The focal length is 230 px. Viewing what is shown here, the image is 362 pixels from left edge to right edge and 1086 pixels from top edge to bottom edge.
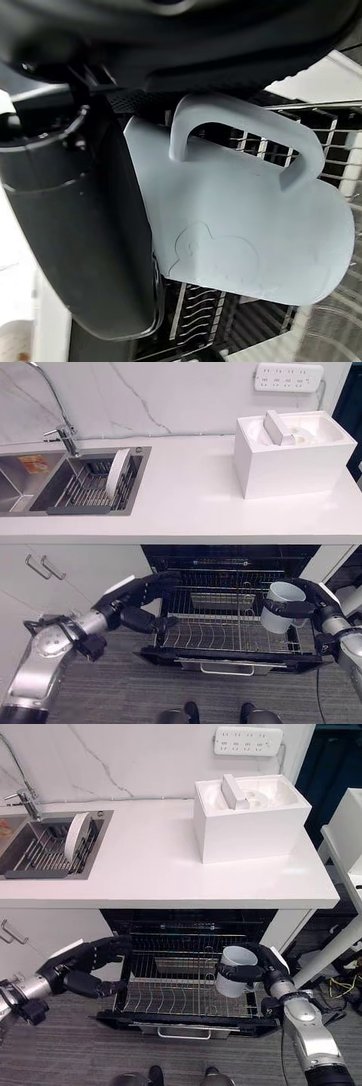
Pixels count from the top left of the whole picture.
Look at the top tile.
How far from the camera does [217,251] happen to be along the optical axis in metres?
0.101

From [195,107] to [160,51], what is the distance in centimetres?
3.0

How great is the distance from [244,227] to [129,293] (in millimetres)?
56

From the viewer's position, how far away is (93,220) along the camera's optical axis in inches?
2.18

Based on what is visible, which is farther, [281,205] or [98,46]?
[281,205]

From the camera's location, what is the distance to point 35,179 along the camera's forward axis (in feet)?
0.158

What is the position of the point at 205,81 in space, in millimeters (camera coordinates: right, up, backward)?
(6, 26, -60)

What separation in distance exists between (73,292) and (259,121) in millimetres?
84

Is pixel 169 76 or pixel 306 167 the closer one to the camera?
pixel 169 76

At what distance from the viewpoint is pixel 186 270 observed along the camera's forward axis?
10.1 cm

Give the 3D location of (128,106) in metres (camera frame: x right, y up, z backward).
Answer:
(-0.023, 0.033, -0.099)

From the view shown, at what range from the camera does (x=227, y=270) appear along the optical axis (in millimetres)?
104

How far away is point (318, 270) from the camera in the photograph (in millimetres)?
113

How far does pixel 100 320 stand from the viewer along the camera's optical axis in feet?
0.238

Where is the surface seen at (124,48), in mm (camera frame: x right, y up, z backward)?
(-12, 27, -47)

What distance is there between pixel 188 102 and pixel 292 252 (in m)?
0.082

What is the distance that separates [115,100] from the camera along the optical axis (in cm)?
9.0

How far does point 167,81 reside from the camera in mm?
58

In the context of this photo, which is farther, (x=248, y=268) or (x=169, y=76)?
(x=248, y=268)

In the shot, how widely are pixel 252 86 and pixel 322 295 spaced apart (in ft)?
0.350

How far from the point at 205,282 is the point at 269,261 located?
0.101 ft
